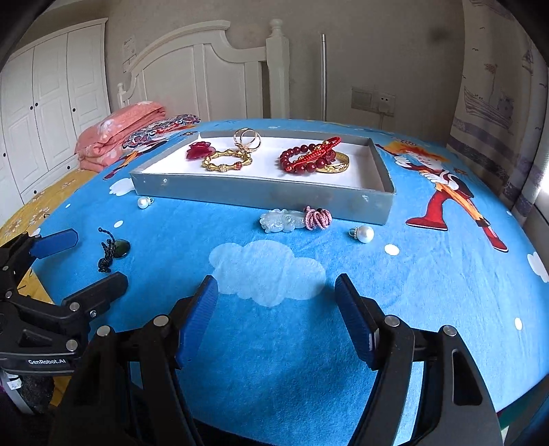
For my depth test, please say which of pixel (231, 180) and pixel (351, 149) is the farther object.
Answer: pixel (351, 149)
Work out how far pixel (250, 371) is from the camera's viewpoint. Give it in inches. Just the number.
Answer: 3.4
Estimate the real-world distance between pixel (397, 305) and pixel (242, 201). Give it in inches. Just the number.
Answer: 6.0
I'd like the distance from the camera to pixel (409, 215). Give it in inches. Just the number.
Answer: 7.1
